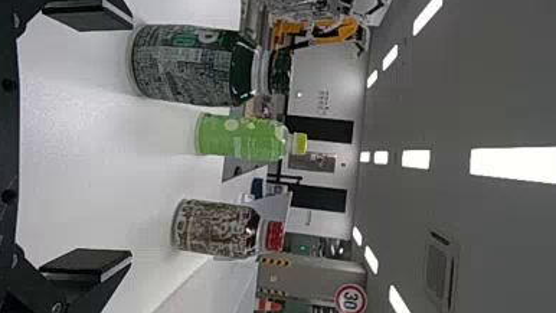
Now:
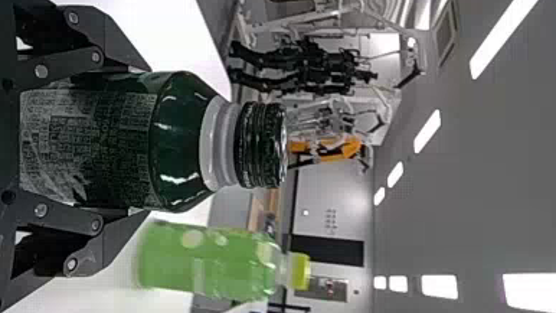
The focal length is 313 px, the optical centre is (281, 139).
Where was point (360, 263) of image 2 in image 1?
[349, 140]
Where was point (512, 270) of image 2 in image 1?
[479, 145]
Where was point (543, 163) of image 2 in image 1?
[531, 50]
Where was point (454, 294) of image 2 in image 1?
[426, 165]
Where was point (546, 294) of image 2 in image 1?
[500, 164]
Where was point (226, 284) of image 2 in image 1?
[256, 152]
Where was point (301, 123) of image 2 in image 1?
[298, 3]
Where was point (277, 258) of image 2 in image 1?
[287, 136]
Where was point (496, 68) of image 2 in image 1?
out of view
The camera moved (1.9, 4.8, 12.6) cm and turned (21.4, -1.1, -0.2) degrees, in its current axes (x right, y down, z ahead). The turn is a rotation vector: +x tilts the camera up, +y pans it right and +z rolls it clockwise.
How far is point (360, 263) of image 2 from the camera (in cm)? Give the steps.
Same point in image 1: (349, 140)
Lens distortion: small
With the camera's turn undone = (349, 140) rotated by (-21.4, 1.1, 0.2) degrees = (361, 263)
Disparity in x = 361 − 360 = 1 px, too small to triangulate
Depth ≈ 674.4 cm
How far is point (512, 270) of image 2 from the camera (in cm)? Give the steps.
Same point in image 1: (479, 145)
Lens distortion: small
With the camera's turn undone = (479, 145) rotated by (-21.4, 1.1, 0.2) degrees = (504, 270)
Disparity in x = 504 − 512 = -8 px, too small to triangulate
Depth ≈ 264.1 cm
